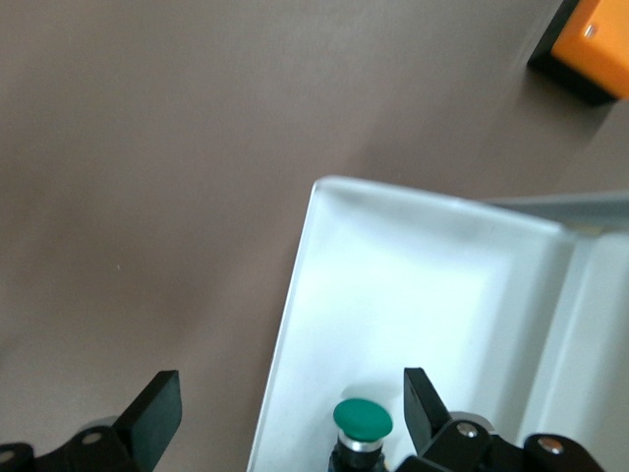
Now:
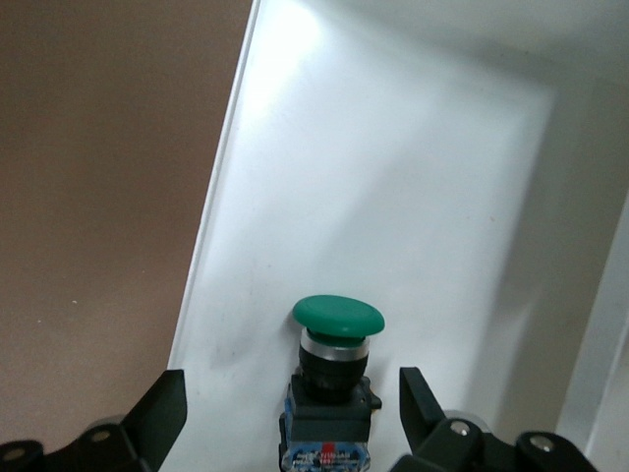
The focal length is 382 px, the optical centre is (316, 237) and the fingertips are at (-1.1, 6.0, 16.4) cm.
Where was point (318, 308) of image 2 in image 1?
[350, 413]
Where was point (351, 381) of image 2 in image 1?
[370, 464]
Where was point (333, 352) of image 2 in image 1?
[359, 445]
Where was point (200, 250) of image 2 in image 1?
[274, 368]
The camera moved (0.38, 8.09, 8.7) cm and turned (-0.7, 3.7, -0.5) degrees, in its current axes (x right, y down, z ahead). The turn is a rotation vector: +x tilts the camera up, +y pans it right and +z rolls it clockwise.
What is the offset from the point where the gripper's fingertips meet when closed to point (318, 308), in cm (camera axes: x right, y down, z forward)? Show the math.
Same point in image 1: (350, 413)
Lens distortion: small
Corrected for the turn = (350, 413) rotated by (0.7, -3.7, 0.5) degrees = (324, 407)
Disparity in y = 407 - 308 = 99 px
Pixels from centre = 407 - 237 = 170 px
Depth = (focal length * move down - pixels from centre * move ahead) / disparity = (382 * 8.09 - 170 * 8.7) / 99 = (3090.38 - 1479) / 99 = 1611.38 / 99 = 16.3 cm
Right of the camera = (x - centre x) * depth / focal length = (318 - 316) * 16.3 / 382 = 0.1 cm
Down from the camera = (y - centre y) * depth / focal length = (308 - 237) * 16.3 / 382 = 3.0 cm
Offset = (right, down, depth) - fingertips = (0.1, 3.0, 16.3) - (-1.1, 6.0, 16.4) = (1.2, -3.0, -0.1) cm
If I closed now, would that point be between the fingertips? no
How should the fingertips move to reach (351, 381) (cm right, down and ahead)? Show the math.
Same point in image 1: (370, 464)
Lens distortion: small
Corrected for the turn = (370, 464) rotated by (0.7, -3.7, 0.5) degrees = (343, 457)
Disparity in y = 457 - 381 = 76 px
Pixels from centre = 457 - 237 = 220 px
Depth = (focal length * move down - pixels from centre * move ahead) / disparity = (382 * 8.09 - 220 * 8.7) / 76 = (3090.38 - 1914) / 76 = 1176.38 / 76 = 15.5 cm
Right of the camera = (x - centre x) * depth / focal length = (351 - 316) * 15.5 / 382 = 1.4 cm
Down from the camera = (y - centre y) * depth / focal length = (381 - 237) * 15.5 / 382 = 5.8 cm
Offset = (right, down, depth) - fingertips = (1.4, 5.8, 15.5) - (-1.1, 6.0, 16.4) = (2.5, -0.2, -0.9) cm
If I closed now, would that point be between the fingertips? maybe
